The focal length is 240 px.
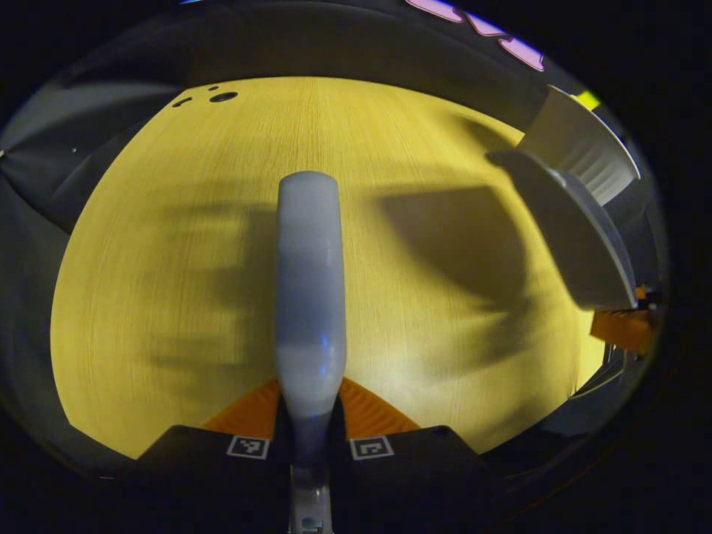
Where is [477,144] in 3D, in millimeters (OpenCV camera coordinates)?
(225, -237, 325)

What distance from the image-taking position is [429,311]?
0.630 ft

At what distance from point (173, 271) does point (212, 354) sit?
3.52 inches

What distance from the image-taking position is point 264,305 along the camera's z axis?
167mm

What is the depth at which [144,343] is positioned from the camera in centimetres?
13.0

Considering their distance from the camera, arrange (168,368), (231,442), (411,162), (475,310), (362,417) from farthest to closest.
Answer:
(411,162) → (475,310) → (168,368) → (362,417) → (231,442)

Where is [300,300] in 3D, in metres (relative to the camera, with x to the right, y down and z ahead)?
(-0.026, 0.018, 0.108)

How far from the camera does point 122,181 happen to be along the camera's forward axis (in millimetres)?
174

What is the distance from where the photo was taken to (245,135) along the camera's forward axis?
0.762 feet

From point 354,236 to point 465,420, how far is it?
22.5 cm

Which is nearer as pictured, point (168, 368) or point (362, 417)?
point (362, 417)

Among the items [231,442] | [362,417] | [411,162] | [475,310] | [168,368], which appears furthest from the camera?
[411,162]

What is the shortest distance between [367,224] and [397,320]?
9.8cm

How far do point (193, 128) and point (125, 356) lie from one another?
347 millimetres

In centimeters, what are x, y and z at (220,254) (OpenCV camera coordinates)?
(-11.1, -1.3, 17.3)

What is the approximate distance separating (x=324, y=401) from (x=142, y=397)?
174 mm

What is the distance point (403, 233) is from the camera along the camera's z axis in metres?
0.215

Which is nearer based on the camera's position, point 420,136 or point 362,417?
point 362,417

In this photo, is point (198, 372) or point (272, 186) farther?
point (272, 186)

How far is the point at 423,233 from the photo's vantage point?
0.220m

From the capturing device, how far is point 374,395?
0.111m

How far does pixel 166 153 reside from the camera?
20.4 centimetres

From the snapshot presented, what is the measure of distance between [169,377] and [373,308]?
18.1cm
